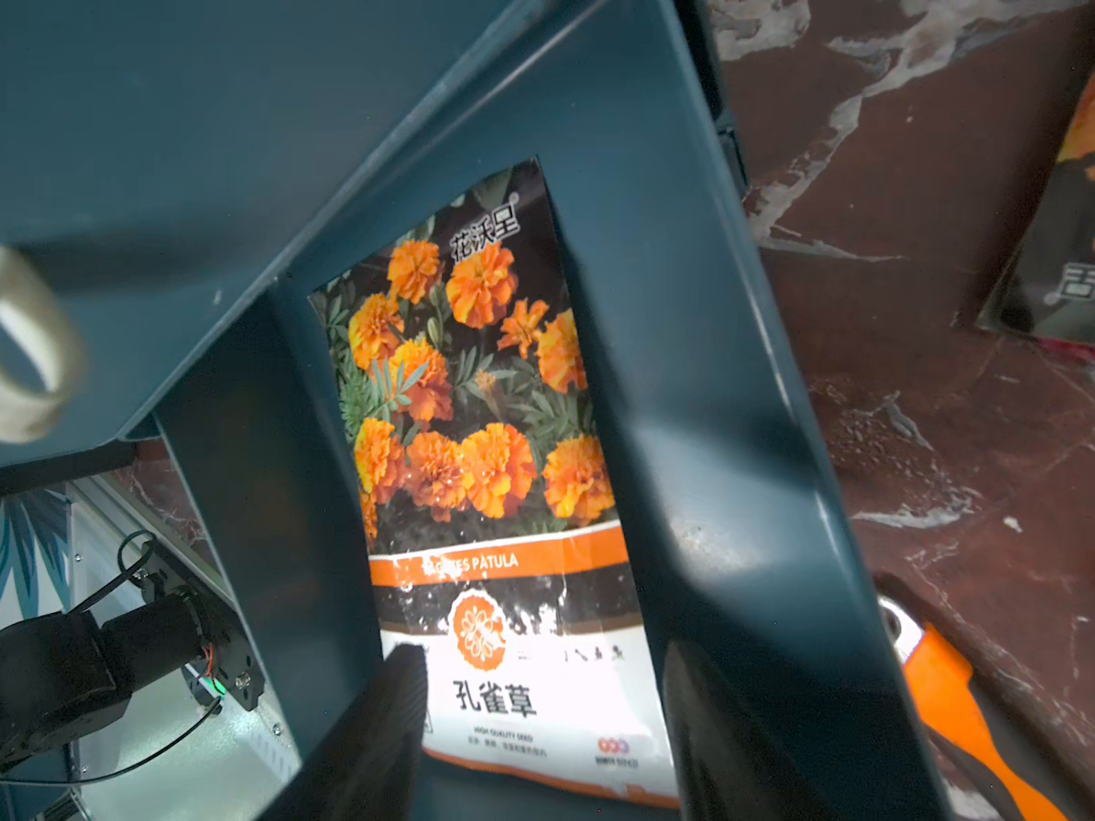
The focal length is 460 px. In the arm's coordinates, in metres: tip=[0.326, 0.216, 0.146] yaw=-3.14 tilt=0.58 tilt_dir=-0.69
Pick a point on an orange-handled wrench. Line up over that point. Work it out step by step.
Orange-handled wrench: pixel (976, 733)
Spot straight below the gripper: (610, 580)
Gap right in the picture ≈ 0.110 m
Gap up in the picture ≈ -0.064 m
Picture right, in the arm's axes = (cos(yaw), sin(yaw)) = (cos(-3.14), sin(-3.14)) = (-1.000, -0.002)
Picture up, in the arm's axes = (-sin(yaw), cos(yaw)) = (0.002, -1.000)
Move = gap right · picture right + gap up · picture up = 0.110 · (-1.000, -0.002) + (-0.064) · (0.002, -1.000) = (-0.110, 0.064) m
Goal = tip + move = (0.326, 0.216) + (-0.110, 0.064) = (0.216, 0.280) m
Distance to move = √((-0.110)² + 0.064²) = 0.127 m
Lined up to begin with (within 0.02 m)? 0.127 ≥ 0.02, so no
